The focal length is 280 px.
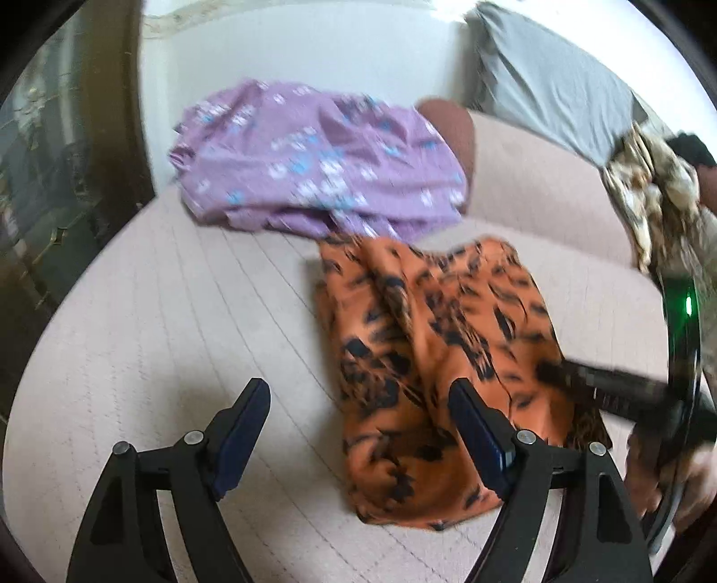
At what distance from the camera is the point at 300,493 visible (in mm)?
151

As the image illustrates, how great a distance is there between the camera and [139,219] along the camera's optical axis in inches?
14.49

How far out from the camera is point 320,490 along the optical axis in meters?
0.155

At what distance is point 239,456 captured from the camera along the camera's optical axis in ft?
0.243

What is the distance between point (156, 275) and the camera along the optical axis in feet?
0.909

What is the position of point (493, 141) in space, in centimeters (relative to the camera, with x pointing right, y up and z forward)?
(27.8, 34.2, 43.9)

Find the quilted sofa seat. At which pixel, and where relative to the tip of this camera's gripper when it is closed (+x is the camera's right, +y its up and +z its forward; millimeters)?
[179, 323], offset (-178, 19, 105)

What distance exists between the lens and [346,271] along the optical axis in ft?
0.747

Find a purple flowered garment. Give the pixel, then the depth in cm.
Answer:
(314,166), 30.9 cm

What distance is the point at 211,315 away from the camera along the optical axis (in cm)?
24.8

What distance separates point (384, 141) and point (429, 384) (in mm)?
381

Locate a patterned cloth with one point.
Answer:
(654, 197)

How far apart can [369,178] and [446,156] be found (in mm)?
217

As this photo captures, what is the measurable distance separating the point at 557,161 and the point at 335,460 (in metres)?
0.715

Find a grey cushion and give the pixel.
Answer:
(551, 85)

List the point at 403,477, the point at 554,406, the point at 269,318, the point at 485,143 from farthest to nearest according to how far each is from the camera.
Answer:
the point at 485,143 → the point at 269,318 → the point at 554,406 → the point at 403,477

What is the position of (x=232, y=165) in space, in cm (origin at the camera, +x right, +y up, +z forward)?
(-17.3, 19.8, 31.7)

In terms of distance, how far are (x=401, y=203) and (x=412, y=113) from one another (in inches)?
8.13

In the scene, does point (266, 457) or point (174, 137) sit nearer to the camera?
point (266, 457)

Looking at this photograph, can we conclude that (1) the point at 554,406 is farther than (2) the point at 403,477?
Yes

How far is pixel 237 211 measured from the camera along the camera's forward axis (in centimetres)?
31.7
